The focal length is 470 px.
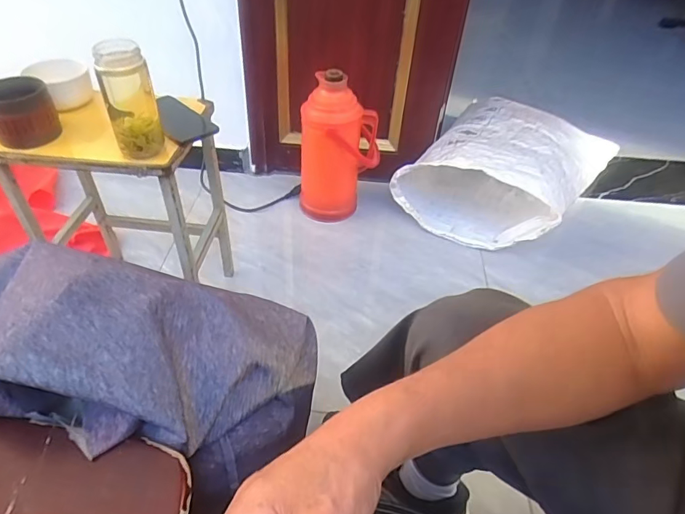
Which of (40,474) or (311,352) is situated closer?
(40,474)

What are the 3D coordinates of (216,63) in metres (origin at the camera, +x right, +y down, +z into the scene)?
(-0.318, -0.487, 1.185)

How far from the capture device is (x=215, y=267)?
3.636 ft

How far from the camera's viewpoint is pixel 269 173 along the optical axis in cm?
145.9

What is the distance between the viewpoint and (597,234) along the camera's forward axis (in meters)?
1.377

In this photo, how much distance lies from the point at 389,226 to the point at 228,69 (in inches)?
23.18

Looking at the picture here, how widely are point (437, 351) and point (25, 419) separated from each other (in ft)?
1.189

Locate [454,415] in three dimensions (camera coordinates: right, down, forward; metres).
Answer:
(0.069, 0.099, 0.297)

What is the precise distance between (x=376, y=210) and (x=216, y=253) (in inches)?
19.67

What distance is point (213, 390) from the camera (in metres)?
0.444

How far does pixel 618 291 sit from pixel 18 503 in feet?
1.548

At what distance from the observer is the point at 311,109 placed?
114.7 centimetres

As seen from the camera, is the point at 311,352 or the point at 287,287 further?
the point at 287,287

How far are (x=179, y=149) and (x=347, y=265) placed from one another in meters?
0.579

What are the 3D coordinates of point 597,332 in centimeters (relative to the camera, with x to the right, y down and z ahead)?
(17.2, 5.2, 33.1)

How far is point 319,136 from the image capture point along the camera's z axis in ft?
3.797

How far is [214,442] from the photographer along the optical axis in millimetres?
456

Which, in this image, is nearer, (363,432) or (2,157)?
(363,432)

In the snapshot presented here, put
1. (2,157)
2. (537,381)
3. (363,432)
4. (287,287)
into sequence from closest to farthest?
(363,432)
(537,381)
(2,157)
(287,287)

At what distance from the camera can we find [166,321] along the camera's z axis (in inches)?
17.27

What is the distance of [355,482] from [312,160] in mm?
1031

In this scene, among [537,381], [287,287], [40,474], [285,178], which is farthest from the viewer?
[285,178]

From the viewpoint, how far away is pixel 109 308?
40.4 centimetres
